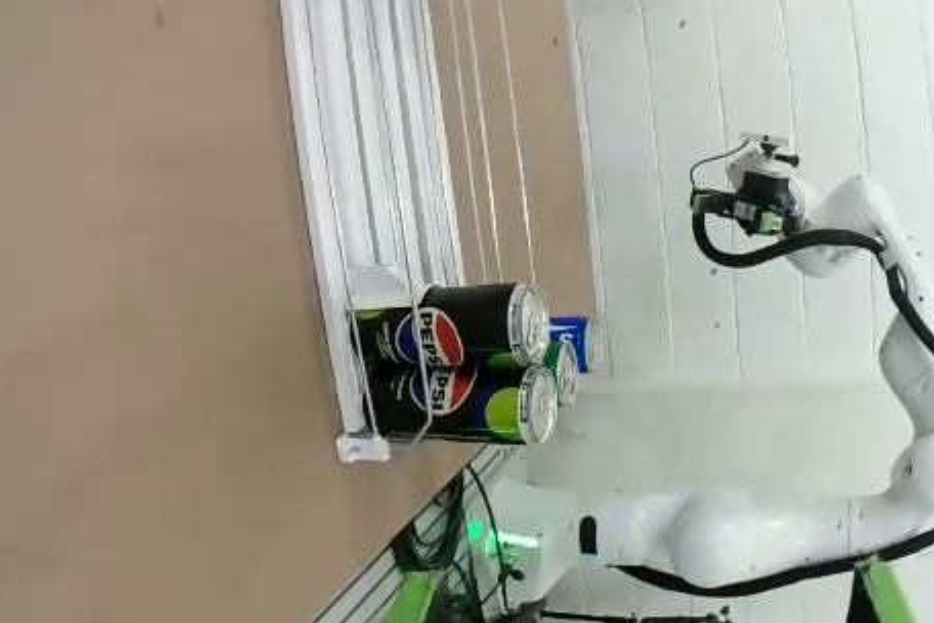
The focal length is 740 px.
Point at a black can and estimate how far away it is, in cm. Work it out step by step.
Position in the image: (463, 322)
Edge pixels: (359, 328), (548, 322)
Span in the image = √((548 - 359)² + (328 - 322)²) = 189 px
Actual span ≈ 13.3 cm
Depth = focal length × actual span / span in the image = 740 × 13.3 / 189 = 52.1 cm
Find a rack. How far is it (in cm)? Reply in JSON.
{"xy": [375, 21], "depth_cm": 55.3}
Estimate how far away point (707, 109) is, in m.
1.915
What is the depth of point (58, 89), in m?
0.294
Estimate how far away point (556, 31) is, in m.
1.010
